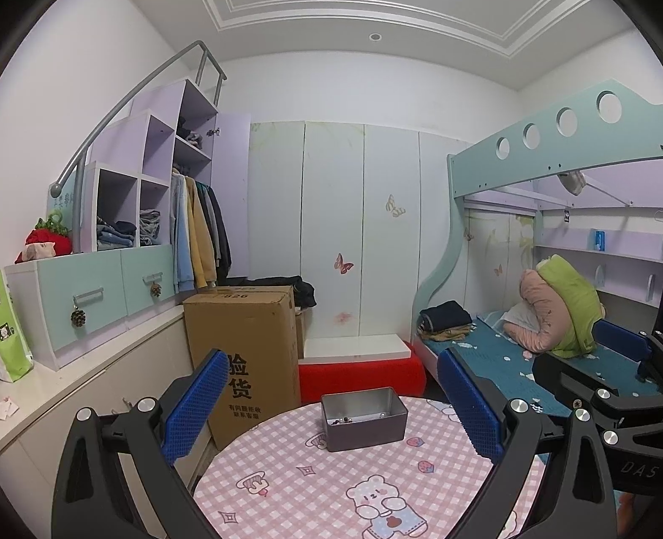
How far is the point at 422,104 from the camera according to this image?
162.2 centimetres

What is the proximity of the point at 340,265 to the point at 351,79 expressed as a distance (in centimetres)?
140.5

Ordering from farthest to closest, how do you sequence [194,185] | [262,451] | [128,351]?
[194,185]
[128,351]
[262,451]

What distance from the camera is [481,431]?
65 mm

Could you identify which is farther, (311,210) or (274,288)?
(311,210)

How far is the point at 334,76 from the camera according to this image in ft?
5.139

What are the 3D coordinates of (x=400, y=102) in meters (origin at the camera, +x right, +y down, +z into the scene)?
(0.508, -1.251, 1.615)

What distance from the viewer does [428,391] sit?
1.602 metres

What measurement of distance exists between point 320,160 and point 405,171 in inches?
23.09

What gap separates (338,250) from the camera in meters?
1.718

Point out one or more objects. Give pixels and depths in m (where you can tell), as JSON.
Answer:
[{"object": "tall cardboard carton", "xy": [245, 350], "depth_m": 0.991}, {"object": "small open grey metal box", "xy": [364, 418]}, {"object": "pink checked cloth", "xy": [317, 493], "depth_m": 0.281}, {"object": "white counter", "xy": [80, 375]}, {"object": "low red stool", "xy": [363, 375], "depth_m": 1.425}]

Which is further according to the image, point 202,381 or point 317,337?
point 317,337

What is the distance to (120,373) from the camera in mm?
544

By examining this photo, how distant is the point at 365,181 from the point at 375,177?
0.254 feet

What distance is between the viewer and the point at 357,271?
1.741 m

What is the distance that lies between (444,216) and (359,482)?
1.757m

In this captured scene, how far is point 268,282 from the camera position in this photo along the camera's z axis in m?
1.499

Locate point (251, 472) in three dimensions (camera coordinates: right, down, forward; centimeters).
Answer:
(-13.2, 32.9, 31.5)
